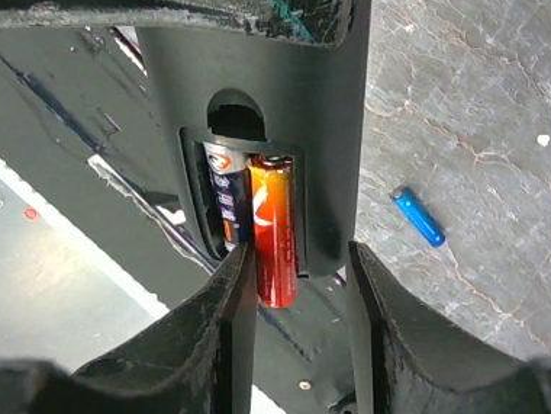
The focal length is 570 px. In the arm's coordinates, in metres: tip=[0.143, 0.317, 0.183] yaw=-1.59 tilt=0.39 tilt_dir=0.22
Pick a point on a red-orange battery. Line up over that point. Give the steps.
Red-orange battery: at (270, 225)
Going straight down, the gripper lands at: (300, 251)
Offset right in the image ≈ -0.005 m
Offset up in the image ≈ 0.015 m
Image right, in the arm's axes = (cos(yaw), sin(yaw)) = (cos(-1.59), sin(-1.59)) = (-0.019, -1.000)
Image up, in the arm's axes = (-sin(yaw), cos(yaw)) = (1.000, -0.019)
Move = offset right × image right + offset up × image up = -0.005 × (-0.019, -1.000) + 0.015 × (1.000, -0.019) = (0.015, 0.005) m
New position = tip + move = (0.143, 0.317) + (0.015, 0.005) = (0.158, 0.322) m
Distance to move = √(0.015² + 0.005²) = 0.016 m
Lined up before the move (within 0.02 m)? 0.016 < 0.02, so yes
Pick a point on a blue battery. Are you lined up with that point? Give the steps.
Blue battery: at (418, 217)
Going straight down, the gripper lands at: (300, 251)
Offset right in the image ≈ 0.053 m
Offset up in the image ≈ -0.090 m, after correcting for the viewing angle (in raw pixels, the point is above the landing spot)
Image right, in the arm's axes = (cos(yaw), sin(yaw)) = (cos(-1.59), sin(-1.59)) = (-0.019, -1.000)
Image up, in the arm's axes = (-sin(yaw), cos(yaw)) = (1.000, -0.019)
Move = offset right × image right + offset up × image up = 0.053 × (-0.019, -1.000) + (-0.090) × (1.000, -0.019) = (-0.091, -0.051) m
New position = tip + move = (0.143, 0.317) + (-0.091, -0.051) = (0.052, 0.266) m
Distance to move = √((-0.091)² + (-0.051)²) = 0.104 m
Lined up (within 0.02 m)? 0.104 ≥ 0.02, so no
